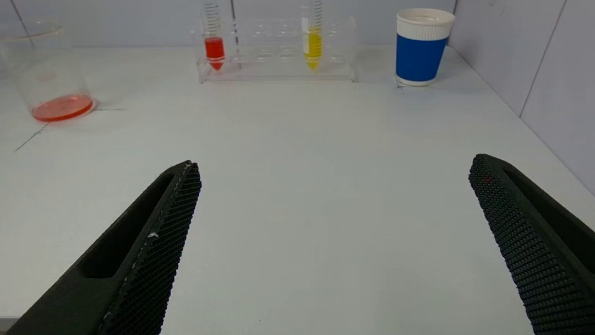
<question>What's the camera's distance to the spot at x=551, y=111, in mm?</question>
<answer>about 381 mm</answer>
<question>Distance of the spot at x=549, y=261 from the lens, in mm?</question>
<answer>about 80 mm</answer>
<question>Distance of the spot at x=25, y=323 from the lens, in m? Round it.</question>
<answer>about 0.07 m</answer>
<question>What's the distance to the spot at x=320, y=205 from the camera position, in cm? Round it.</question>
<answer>about 32 cm</answer>
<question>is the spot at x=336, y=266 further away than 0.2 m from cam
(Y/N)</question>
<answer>Y</answer>
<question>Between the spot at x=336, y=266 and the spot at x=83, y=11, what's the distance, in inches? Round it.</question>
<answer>about 27 in</answer>
